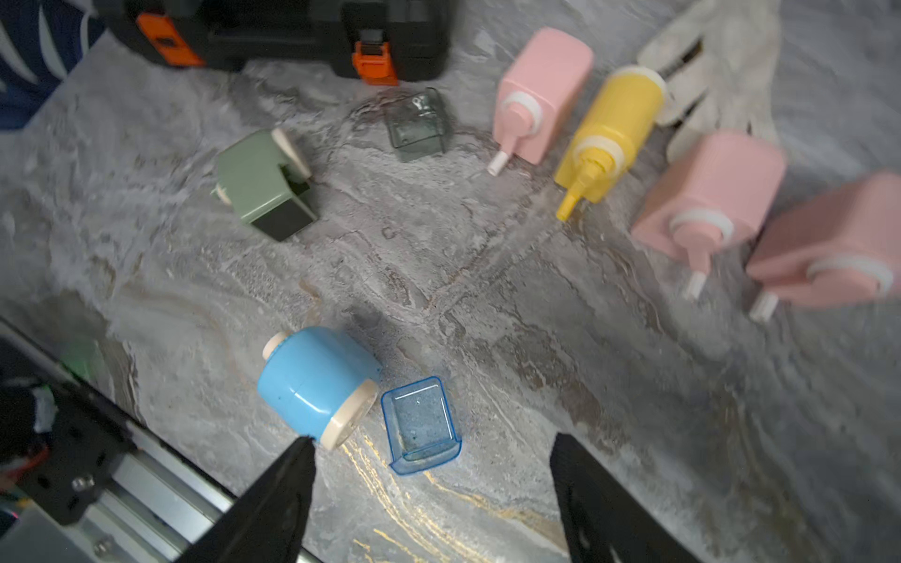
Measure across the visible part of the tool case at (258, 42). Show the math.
Real size ≈ 34.7 cm
Opposite edges: (122, 42), (448, 42)
Apparent size = 448 − 122 = 326 px
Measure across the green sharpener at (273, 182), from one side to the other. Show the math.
Real size ≈ 7.3 cm
Opposite edges: (233, 208), (305, 163)
Apparent size = √((305 − 233)² + (208 − 163)²) = 85 px
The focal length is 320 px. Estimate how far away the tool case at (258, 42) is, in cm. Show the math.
Depth = focal length × real size ÷ apparent size = 320 × 34.7 ÷ 326 = 34.1 cm
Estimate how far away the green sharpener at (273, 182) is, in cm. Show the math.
Depth = focal length × real size ÷ apparent size = 320 × 7.3 ÷ 85 = 27.5 cm
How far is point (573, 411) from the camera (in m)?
0.259
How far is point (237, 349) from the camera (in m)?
0.296
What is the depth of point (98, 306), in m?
0.319
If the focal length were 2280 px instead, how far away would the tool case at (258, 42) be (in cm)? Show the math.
Depth = focal length × real size ÷ apparent size = 2280 × 34.7 ÷ 326 = 242.7 cm
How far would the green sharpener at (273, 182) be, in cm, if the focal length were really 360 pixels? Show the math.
Depth = focal length × real size ÷ apparent size = 360 × 7.3 ÷ 85 = 30.9 cm
